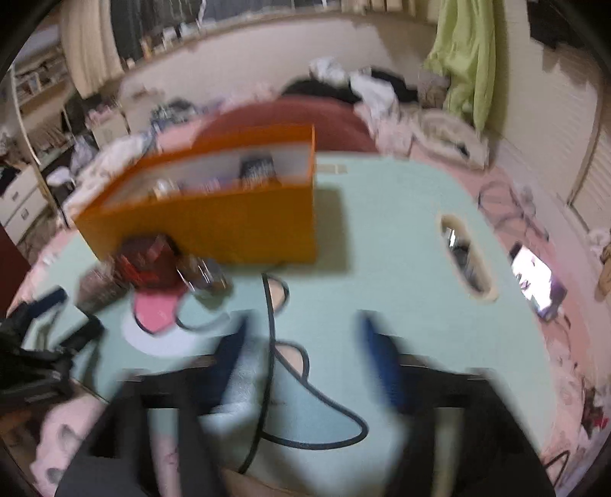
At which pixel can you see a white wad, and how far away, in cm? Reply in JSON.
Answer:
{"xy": [244, 383], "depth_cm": 11.4}

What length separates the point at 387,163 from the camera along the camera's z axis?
28.5 cm

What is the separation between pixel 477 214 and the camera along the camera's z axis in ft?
0.668

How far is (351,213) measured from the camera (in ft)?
0.697

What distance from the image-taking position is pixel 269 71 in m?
1.024

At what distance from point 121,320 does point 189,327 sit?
0.230ft

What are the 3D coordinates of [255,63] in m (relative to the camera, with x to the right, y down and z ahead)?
(-0.282, -1.107, 0.987)

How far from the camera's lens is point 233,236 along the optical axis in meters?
0.158

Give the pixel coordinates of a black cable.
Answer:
(271, 344)

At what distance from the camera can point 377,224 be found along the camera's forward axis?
0.199 m

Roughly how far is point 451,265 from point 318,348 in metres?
0.121

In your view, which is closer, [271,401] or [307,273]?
[271,401]

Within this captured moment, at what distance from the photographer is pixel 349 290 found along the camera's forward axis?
6.06 inches

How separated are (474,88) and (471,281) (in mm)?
854

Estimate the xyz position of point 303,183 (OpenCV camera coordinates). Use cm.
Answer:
(-0.1, -4.2, 13.1)

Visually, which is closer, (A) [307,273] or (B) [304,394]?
(B) [304,394]

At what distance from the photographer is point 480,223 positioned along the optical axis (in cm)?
19.4

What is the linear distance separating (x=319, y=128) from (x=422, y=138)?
55.7 cm

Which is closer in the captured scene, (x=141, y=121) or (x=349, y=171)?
(x=349, y=171)
